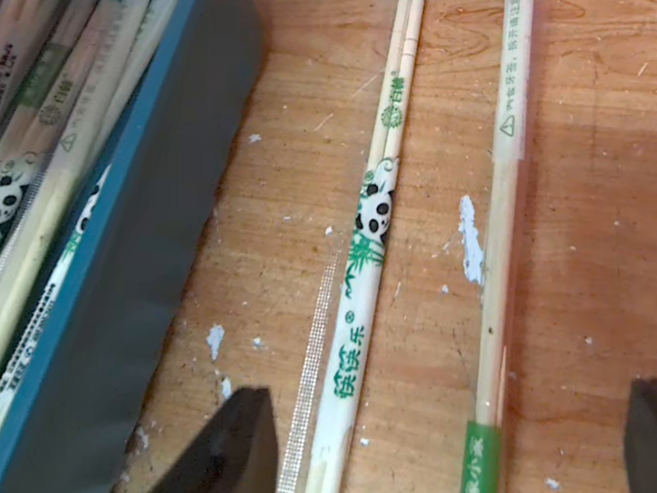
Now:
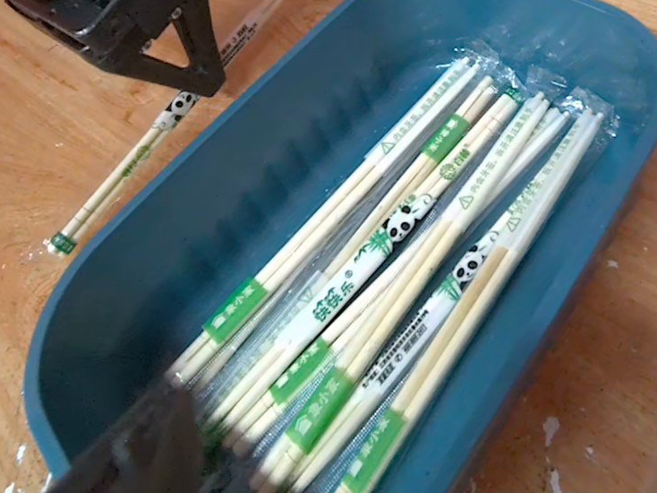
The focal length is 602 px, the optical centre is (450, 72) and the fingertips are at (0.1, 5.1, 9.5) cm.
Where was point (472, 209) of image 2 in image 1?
[78, 147]
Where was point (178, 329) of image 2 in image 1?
out of view
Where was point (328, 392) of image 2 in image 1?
out of view
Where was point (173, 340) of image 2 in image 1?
out of view
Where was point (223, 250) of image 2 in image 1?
out of view
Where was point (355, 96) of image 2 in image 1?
out of view
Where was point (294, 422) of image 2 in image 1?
out of view
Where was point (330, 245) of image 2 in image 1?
out of view
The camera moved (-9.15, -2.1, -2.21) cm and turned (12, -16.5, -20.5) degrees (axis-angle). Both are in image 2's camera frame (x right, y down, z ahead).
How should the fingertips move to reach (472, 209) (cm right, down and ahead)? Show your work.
Match in image 1: (78, 147)
Lens distortion: small
Corrected for the turn = (78, 147) rotated by (-12, 16.5, 20.5) degrees = (254, 165)
Shift in x = 254 − 472 = -218 px
Pixels from centre = 254 − 450 = -196 px
Depth = (focal length × move right − pixels from centre × move ahead) / shift = (602 × (-9.15) − (-196) × (-2.21)) / (-218) = (-5508.3 − 433.16) / (-218) = -5941.46 / (-218) = 27.3 cm
Right of the camera ≈ 1.0 cm
Down from the camera ≈ 5.8 cm
Offset = (right, down, depth) − fingertips = (1.0, 5.8, 27.3) − (0.1, 5.1, 9.5) = (0.9, 0.7, 17.8) cm
Would closing now pinch that exact spot? no
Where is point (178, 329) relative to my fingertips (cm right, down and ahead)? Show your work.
Match in image 1: out of view, so can't triangulate
Estimated depth ≈ 27.0 cm
Right of the camera ≈ -12.2 cm
Down from the camera ≈ 10.8 cm
Offset = (right, down, depth) − fingertips = (-12.2, 10.8, 27.0) − (0.1, 5.1, 9.5) = (-12.3, 5.7, 17.5) cm
Would closing now pinch that exact spot? no
